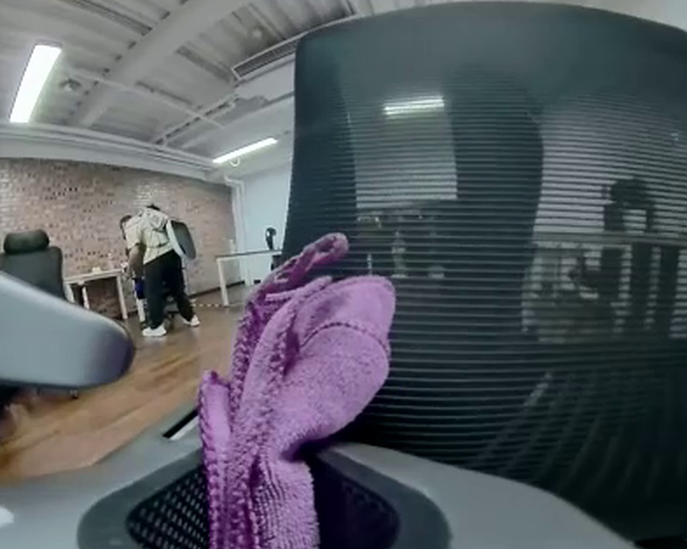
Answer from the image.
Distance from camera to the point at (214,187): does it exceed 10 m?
No.

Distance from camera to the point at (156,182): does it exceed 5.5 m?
No.

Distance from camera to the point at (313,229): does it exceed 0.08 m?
Yes.

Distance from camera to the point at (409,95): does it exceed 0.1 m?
Yes.

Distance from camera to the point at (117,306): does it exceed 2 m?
Yes.

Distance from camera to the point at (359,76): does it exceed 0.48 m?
No.

